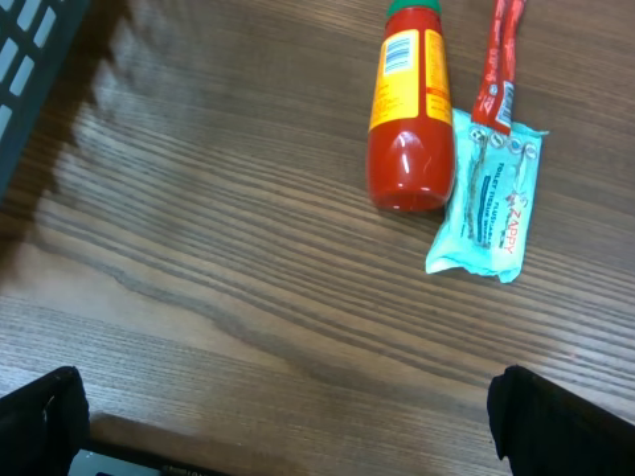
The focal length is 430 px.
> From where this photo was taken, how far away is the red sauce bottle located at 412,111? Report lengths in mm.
Approx. 289 mm
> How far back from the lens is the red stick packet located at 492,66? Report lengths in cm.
Approx. 32.7 cm
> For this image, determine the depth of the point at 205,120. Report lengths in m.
Approx. 0.334 m
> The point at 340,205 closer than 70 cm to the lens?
Yes
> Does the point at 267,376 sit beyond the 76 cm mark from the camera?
No
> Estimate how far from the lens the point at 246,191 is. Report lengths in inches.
Approx. 13.1 in
